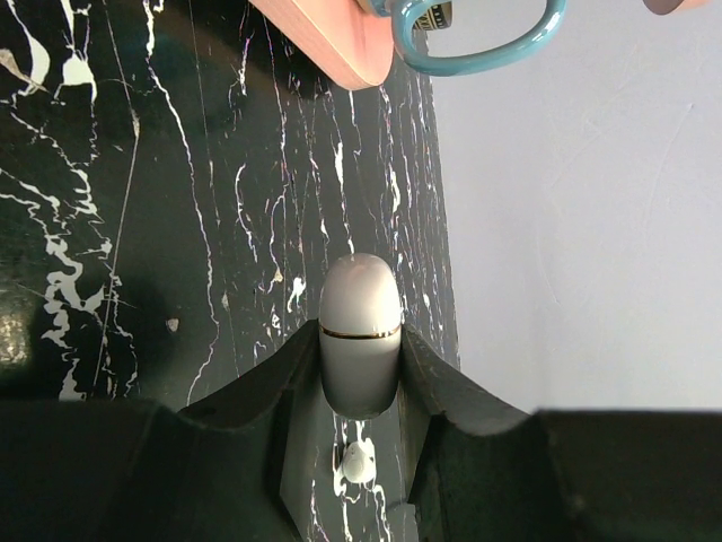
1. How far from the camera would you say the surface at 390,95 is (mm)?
It's 406 mm away.
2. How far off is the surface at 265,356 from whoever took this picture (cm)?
Roughly 18.4 cm from the viewpoint.
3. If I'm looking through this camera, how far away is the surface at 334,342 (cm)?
Looks like 11.6 cm.
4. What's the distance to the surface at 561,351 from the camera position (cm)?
Somewhere near 67.8 cm.
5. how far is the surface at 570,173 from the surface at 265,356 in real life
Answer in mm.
599 mm
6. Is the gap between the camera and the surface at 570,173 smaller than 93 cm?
yes
